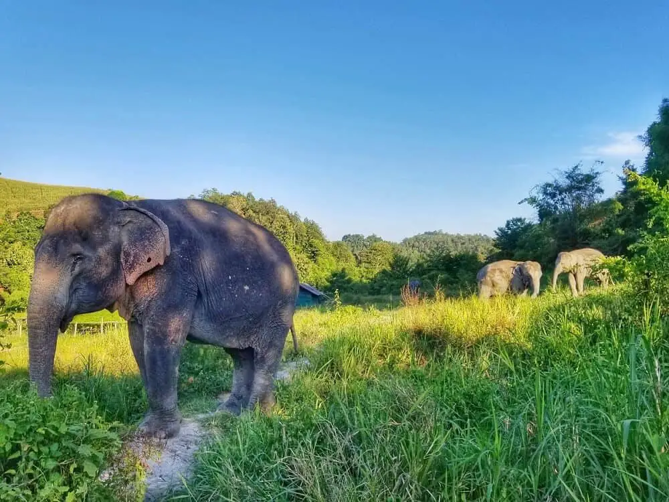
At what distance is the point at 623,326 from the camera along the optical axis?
14.9ft

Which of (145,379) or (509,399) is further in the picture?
(145,379)

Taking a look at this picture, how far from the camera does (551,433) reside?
7.98 ft

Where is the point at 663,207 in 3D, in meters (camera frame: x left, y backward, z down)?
(-3.35, -4.96, -0.44)

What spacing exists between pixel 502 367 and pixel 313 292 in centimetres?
2803

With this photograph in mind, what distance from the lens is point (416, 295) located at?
8.95 m

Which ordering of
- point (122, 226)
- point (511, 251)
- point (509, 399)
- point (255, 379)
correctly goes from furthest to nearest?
point (511, 251)
point (255, 379)
point (122, 226)
point (509, 399)

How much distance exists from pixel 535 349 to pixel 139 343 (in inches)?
142

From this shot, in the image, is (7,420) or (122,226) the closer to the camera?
(7,420)

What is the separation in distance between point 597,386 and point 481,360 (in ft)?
4.39

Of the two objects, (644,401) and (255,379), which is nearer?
(644,401)

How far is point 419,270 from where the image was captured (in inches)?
1353

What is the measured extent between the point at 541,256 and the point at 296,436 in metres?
24.3

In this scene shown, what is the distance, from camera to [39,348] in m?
3.75

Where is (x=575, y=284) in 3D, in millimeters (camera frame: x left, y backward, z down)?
(-6253, -12672, 859)

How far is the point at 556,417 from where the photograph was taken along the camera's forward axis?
2.67 meters

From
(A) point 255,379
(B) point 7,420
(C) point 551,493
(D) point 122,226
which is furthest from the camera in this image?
(A) point 255,379

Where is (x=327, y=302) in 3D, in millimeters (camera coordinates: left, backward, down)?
(265, -18438, 1931)

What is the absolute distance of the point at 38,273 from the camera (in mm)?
3773

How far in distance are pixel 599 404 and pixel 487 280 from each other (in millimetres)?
11469

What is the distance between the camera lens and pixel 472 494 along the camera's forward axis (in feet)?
7.93

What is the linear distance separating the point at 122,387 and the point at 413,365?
3.08m

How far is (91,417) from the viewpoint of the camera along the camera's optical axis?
131 inches
